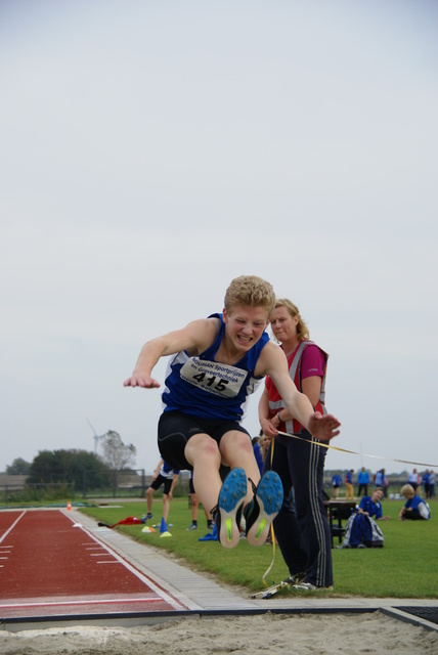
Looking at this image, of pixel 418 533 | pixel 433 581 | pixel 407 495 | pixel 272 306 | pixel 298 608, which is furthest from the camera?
pixel 407 495

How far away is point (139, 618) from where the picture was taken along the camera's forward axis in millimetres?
5484

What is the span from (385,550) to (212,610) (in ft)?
18.4

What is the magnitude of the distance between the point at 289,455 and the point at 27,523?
16.6 metres

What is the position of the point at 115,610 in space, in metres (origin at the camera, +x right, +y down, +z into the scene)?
(-0.81, 2.22, 6.04)

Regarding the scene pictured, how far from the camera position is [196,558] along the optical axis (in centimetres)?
941

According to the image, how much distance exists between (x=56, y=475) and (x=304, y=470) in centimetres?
3787

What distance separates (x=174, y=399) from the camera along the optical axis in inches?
193

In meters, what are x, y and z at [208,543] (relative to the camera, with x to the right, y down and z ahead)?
(-0.16, 3.21, 11.45)

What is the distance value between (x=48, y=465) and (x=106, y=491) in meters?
12.0

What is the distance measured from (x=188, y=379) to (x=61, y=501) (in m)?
35.1

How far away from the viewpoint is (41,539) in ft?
48.8

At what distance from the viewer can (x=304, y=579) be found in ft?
21.3

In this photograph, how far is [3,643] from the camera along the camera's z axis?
4.73m

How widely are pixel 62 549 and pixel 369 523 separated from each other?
4966mm

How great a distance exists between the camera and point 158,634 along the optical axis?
16.5ft

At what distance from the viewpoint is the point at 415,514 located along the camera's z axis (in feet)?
56.7

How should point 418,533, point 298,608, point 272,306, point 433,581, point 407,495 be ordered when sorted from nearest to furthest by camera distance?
point 272,306 → point 298,608 → point 433,581 → point 418,533 → point 407,495

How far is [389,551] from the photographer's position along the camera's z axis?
34.2 feet

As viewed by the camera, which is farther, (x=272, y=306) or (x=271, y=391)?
(x=271, y=391)

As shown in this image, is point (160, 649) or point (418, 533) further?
point (418, 533)

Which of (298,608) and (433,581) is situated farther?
(433,581)

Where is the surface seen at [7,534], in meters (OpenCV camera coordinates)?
(-4.62, 4.53, 16.86)
